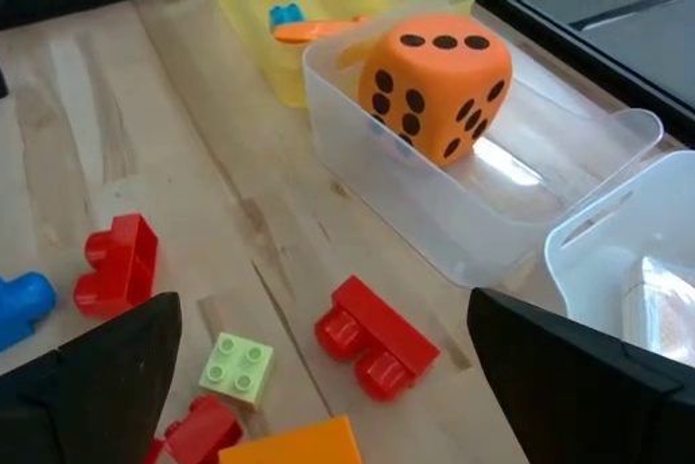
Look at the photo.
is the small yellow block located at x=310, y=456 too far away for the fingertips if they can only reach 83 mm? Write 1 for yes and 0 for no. 1
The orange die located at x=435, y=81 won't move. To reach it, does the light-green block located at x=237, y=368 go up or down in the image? Up
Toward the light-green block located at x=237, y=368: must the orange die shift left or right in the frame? Left
